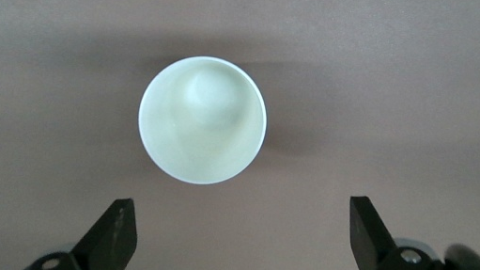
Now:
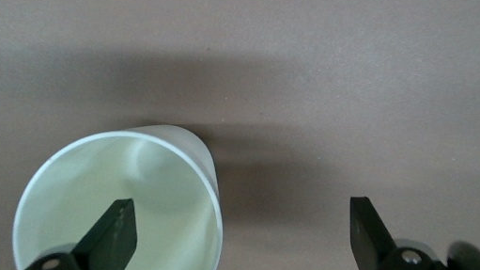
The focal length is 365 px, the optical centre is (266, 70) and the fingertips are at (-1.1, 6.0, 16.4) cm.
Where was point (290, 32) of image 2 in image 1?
out of view
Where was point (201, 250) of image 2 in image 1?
[247, 144]
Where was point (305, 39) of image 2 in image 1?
out of view
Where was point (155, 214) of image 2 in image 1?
[210, 129]
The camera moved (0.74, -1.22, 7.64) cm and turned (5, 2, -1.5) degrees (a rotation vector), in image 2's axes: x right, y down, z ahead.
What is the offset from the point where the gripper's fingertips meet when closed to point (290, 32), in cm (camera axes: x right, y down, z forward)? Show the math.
In image 1: out of view, so can't triangulate
Depth by eye ≈ 21.1 cm
Right of the camera = (x - centre x) · depth / focal length = (290 - 266) · 21.1 / 365 = 1.4 cm
Down from the camera = (y - centre y) · depth / focal length = (32 - 70) · 21.1 / 365 = -2.2 cm
From the fingertips = (right, down, depth) - fingertips = (1.4, -2.2, 21.1) - (-1.1, 6.0, 16.4) = (2.5, -8.2, 4.7) cm
Between the fingers? no
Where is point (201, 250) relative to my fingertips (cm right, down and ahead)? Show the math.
In image 1: (247, 144)
Lens distortion: small
Corrected for the turn = (247, 144) rotated by (-5, -2, 1.5) degrees = (231, 177)
Parallax in y = 177 - 250 = -73 px
Pixels from centre = 177 - 70 = 107 px
Depth = (focal length · move down - pixels from centre · move ahead) / parallax = (365 · (-1.22) - 107 · 7.64) / (-73) = (-445.3 - 817.48) / (-73) = -1262.78 / (-73) = 17.3 cm
Right of the camera = (x - centre x) · depth / focal length = (201 - 266) · 17.3 / 365 = -3.1 cm
Down from the camera = (y - centre y) · depth / focal length = (250 - 70) · 17.3 / 365 = 8.5 cm
From the fingertips = (right, down, depth) - fingertips = (-3.1, 8.5, 17.3) - (-1.1, 6.0, 16.4) = (-2.0, 2.5, 0.9) cm
Between the fingers? no
